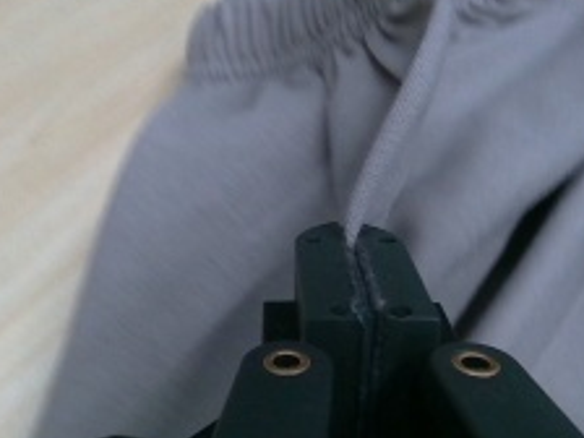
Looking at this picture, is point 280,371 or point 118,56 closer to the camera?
point 280,371

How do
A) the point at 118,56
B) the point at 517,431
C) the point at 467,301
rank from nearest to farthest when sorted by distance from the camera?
the point at 517,431, the point at 467,301, the point at 118,56

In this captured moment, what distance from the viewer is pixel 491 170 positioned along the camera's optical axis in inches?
6.50

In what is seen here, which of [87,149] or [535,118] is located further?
[87,149]

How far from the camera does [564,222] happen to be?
168 mm

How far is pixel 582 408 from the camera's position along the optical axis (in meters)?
0.155

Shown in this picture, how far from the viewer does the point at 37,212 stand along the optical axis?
0.608 ft

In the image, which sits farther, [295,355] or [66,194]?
[66,194]

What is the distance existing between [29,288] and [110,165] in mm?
51

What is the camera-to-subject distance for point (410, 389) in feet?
0.262

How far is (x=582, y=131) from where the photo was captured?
0.177 metres

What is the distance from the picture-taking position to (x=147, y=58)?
0.755 feet

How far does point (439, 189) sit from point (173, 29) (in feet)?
0.461

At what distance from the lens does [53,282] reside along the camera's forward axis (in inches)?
6.73

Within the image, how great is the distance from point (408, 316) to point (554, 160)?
4.52 inches

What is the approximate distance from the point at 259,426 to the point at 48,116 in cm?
18.3

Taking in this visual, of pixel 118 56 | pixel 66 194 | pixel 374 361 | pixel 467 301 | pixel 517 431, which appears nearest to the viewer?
pixel 517 431

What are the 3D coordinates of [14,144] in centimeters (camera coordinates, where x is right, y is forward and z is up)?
(-9.8, 20.1, 2.6)

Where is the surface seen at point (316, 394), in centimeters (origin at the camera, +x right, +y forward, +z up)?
(0.3, 6.5, -2.0)

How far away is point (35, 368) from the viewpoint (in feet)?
0.510

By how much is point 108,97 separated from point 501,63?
14.4 cm

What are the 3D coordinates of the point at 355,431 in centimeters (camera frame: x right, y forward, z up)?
(0.9, 8.2, -3.1)
